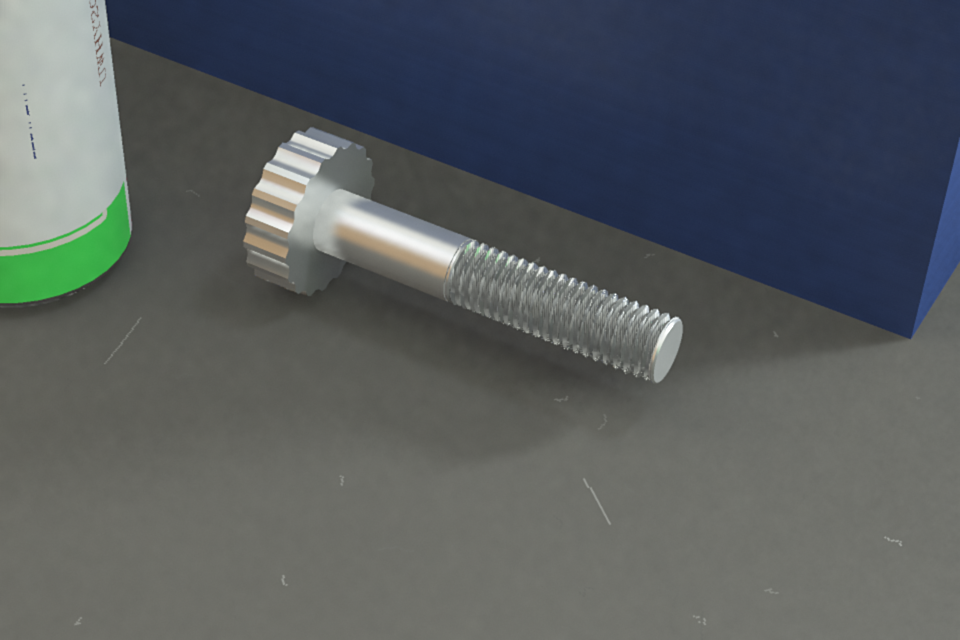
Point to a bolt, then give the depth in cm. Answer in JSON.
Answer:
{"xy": [342, 223], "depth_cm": 43.4}

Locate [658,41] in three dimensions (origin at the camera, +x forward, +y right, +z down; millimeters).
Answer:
(434, 42, -65)

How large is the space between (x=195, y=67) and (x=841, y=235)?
192 mm

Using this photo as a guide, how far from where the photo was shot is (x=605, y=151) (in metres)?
0.462

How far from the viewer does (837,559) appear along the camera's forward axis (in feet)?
1.290

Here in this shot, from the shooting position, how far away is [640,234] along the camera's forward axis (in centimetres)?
47.2

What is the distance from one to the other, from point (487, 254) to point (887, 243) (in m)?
0.093

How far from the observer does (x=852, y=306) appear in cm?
45.0

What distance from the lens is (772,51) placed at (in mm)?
420

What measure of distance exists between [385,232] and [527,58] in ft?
0.203

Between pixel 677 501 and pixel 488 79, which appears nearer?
pixel 677 501

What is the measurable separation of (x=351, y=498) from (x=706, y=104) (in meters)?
0.125

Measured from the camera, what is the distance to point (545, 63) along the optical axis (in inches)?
17.95

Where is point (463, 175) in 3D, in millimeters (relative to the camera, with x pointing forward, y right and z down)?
(490, -4, -38)

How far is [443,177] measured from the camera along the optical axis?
1.605ft

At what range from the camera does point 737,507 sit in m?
0.404

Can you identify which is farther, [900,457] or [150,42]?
[150,42]

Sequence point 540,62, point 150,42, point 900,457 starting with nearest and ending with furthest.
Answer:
1. point 900,457
2. point 540,62
3. point 150,42
